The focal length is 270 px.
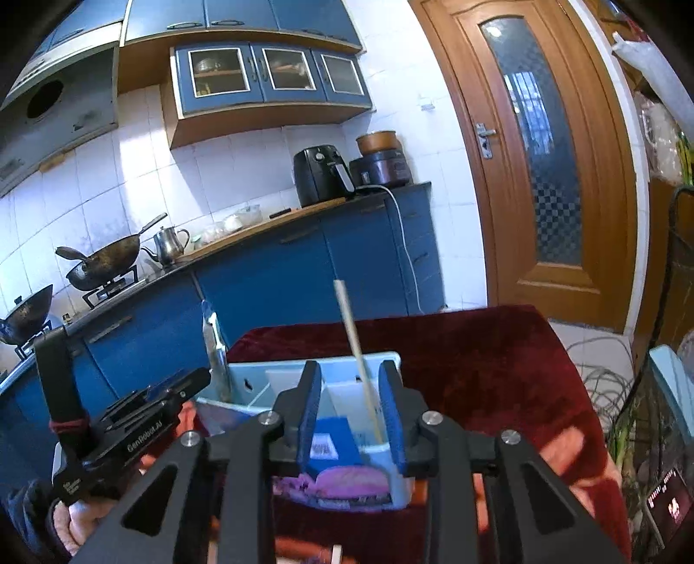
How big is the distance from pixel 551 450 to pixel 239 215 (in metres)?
1.159

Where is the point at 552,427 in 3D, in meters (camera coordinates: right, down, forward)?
(0.198, 0.123, 0.177)

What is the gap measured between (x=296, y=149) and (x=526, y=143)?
123.1 cm

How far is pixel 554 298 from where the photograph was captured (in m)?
1.069

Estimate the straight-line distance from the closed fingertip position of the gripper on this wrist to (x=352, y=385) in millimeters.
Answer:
77

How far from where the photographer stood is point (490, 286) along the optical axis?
1.352 m

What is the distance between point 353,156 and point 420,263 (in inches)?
34.06

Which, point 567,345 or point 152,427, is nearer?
point 152,427

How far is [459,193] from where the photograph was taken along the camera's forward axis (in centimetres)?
124.6

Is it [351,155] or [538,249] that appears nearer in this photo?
[538,249]

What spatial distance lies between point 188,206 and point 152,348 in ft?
2.431

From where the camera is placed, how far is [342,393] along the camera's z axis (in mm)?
206

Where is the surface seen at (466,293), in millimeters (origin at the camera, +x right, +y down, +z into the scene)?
(719, -46, 1498)

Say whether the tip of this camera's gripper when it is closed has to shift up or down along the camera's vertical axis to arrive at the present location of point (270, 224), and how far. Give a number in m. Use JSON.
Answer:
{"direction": "up", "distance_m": 0.269}

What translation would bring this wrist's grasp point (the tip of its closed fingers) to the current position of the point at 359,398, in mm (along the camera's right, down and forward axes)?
(9, 41, 71)

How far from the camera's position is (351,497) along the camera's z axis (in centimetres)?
16.3

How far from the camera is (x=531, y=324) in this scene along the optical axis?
0.330 meters

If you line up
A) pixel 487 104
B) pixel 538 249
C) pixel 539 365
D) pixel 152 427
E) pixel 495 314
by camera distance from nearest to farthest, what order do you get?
pixel 152 427, pixel 539 365, pixel 495 314, pixel 487 104, pixel 538 249

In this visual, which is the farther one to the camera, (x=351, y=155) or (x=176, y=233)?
(x=351, y=155)

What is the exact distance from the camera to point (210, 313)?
25.0cm

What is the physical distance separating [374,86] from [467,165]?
749 millimetres

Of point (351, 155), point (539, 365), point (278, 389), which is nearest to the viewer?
point (278, 389)

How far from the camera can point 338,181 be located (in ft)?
3.707

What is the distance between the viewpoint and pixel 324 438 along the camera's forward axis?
144 mm

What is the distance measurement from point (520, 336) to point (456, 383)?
0.129 meters

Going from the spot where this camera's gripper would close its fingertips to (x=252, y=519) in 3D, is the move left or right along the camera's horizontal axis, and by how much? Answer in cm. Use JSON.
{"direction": "left", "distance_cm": 2.2}

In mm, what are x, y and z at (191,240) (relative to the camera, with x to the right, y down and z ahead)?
(-685, -265, 1001)
